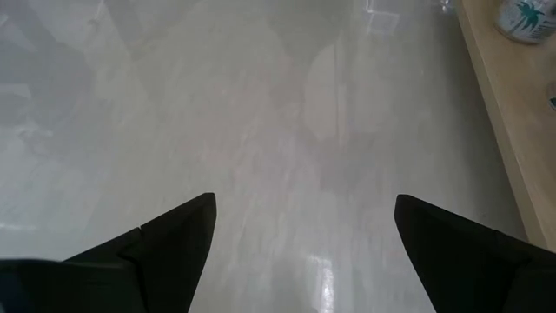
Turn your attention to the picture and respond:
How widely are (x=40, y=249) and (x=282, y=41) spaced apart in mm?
300

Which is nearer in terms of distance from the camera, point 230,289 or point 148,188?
point 230,289

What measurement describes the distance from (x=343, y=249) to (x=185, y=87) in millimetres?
214

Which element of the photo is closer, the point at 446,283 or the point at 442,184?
the point at 446,283

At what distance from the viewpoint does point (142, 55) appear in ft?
0.986

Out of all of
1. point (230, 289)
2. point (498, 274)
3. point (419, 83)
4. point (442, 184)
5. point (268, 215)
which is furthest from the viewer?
point (419, 83)

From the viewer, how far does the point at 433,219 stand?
0.084 metres

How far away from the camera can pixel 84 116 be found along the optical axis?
255 millimetres

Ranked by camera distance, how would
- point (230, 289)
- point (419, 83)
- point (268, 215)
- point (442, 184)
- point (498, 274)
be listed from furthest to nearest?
point (419, 83) > point (442, 184) > point (268, 215) > point (230, 289) > point (498, 274)

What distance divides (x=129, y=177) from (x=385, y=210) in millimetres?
214

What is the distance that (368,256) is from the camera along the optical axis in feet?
0.716

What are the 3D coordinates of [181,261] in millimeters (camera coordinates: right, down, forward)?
(-27, 28, 77)

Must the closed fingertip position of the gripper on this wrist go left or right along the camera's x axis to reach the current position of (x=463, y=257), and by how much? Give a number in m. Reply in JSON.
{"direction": "right", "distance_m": 0.037}

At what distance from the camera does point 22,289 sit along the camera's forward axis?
0.117ft

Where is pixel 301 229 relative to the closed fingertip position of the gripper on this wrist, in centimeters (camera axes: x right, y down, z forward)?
(0.6, 3.8, 11.5)

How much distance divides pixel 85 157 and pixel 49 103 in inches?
2.89

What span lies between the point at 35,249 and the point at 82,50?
0.206 meters

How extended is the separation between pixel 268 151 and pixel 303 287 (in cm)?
11.6

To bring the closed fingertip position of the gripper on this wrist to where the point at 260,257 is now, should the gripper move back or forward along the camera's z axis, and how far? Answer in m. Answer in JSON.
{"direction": "forward", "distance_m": 0.101}

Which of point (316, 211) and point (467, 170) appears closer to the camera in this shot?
point (316, 211)

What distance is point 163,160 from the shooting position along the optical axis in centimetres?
24.2

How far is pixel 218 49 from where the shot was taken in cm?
31.7

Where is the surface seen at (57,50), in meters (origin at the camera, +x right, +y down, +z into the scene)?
(-0.231, -0.112, 0.290)

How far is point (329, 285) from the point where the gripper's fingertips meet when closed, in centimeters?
12.4

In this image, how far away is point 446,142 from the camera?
28.3cm

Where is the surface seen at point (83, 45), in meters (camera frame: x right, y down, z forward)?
(-0.209, -0.121, 0.298)

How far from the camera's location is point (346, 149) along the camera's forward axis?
266mm
